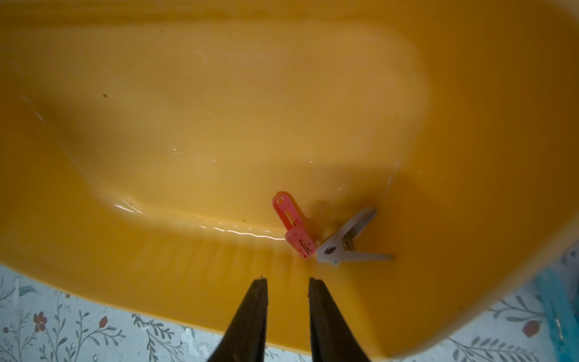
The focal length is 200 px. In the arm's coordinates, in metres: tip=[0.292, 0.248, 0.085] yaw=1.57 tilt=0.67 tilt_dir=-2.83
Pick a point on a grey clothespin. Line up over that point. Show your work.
Grey clothespin: at (347, 240)
Going straight down, the gripper lands at: (306, 263)
Offset right in the image ≈ 0.030 m
Offset up in the image ≈ 0.018 m
Image right, in the arm's axes = (cos(yaw), sin(yaw)) = (cos(1.57), sin(1.57)) = (0.001, 1.000)
Image up, in the arm's axes = (-sin(yaw), cos(yaw)) = (-1.000, 0.001)
Move = offset right * image right + offset up * image up = 0.030 * (0.001, 1.000) + 0.018 * (-1.000, 0.001) = (-0.018, 0.030) m
Target = tip + move = (0.292, 0.248) + (-0.018, 0.030) = (0.274, 0.278) m
Length of the move = sqrt((-0.018)^2 + 0.030^2) = 0.035 m
Already lined up (within 0.02 m)? 0.035 >= 0.02, so no
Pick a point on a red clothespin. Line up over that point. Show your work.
Red clothespin: at (292, 225)
Going straight down, the gripper lands at: (306, 263)
Offset right in the image ≈ -0.008 m
Offset up in the image ≈ 0.027 m
Image right, in the arm's axes = (cos(yaw), sin(yaw)) = (cos(1.57), sin(1.57)) = (0.001, 1.000)
Image up, in the arm's axes = (-sin(yaw), cos(yaw)) = (-1.000, 0.001)
Move = offset right * image right + offset up * image up = -0.008 * (0.001, 1.000) + 0.027 * (-1.000, 0.001) = (-0.027, -0.008) m
Target = tip + move = (0.292, 0.248) + (-0.027, -0.008) = (0.265, 0.240) m
Length of the move = sqrt((-0.027)^2 + (-0.008)^2) = 0.028 m
Already lined up (within 0.02 m)? 0.028 >= 0.02, so no
